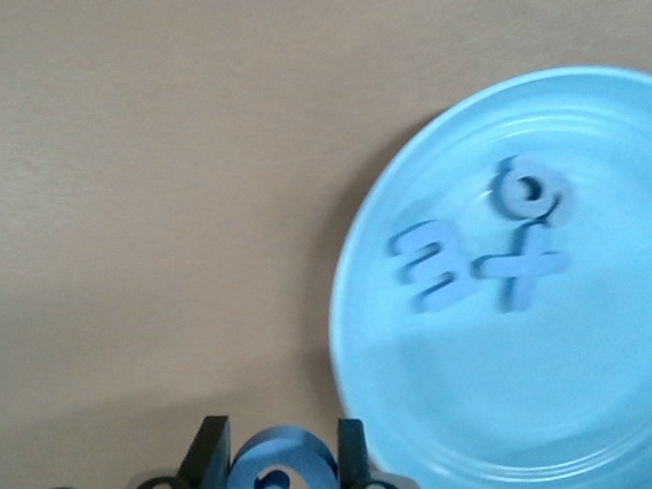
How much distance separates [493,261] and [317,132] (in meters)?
0.092

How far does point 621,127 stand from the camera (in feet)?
0.746

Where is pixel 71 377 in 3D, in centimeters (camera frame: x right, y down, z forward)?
(-10.9, 5.7, 22.7)

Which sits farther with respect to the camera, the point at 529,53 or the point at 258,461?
the point at 529,53

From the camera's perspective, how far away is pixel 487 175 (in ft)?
0.757

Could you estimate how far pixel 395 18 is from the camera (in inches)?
8.85

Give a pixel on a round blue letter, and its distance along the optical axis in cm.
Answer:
(286,444), 15.0 cm

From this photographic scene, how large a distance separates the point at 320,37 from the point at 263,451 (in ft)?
0.528

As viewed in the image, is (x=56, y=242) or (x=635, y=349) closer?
(x=56, y=242)

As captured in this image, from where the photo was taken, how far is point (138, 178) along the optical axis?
0.726ft

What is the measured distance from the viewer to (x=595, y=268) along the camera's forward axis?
0.791 ft

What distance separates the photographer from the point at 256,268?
23.0cm

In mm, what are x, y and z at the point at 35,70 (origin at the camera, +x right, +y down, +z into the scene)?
(-115, -69, 213)

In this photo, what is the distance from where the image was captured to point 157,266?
0.741 ft

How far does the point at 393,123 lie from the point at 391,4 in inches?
1.88

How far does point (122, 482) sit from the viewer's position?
235mm

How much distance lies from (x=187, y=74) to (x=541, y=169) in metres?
0.150

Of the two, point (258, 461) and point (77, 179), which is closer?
point (258, 461)
